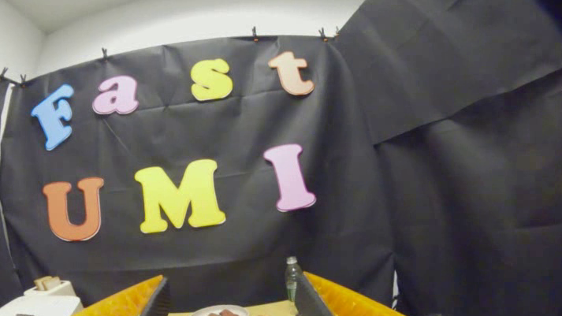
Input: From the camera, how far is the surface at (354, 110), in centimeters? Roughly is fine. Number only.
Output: 126
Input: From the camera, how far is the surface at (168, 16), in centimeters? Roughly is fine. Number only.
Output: 164
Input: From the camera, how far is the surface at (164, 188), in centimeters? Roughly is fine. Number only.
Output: 96
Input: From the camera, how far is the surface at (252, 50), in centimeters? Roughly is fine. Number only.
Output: 136
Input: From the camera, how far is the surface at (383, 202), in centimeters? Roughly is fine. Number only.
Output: 113
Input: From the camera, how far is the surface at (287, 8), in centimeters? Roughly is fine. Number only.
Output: 190
